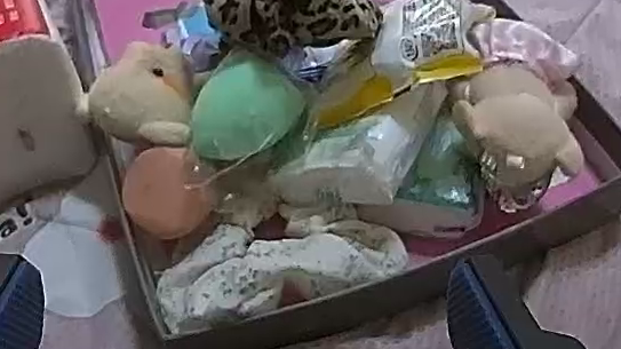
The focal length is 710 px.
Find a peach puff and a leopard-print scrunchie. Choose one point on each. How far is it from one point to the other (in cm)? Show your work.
Peach puff: pixel (167, 195), depth ≈ 28.8 cm
Leopard-print scrunchie: pixel (281, 0), depth ≈ 27.7 cm
Offset across the image ≈ 9.1 cm
Depth offset = 28.8 − 27.7 = 1.1 cm
Straight-line distance = √(offset across the image² + depth offset²) = √(9.1² + 1.1²) = 9.2 cm
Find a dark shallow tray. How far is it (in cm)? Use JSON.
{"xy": [527, 235], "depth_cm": 27.4}
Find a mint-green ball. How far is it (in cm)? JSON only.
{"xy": [247, 109], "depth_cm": 28.7}
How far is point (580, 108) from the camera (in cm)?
32.3
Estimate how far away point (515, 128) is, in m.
0.28
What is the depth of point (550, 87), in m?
0.31
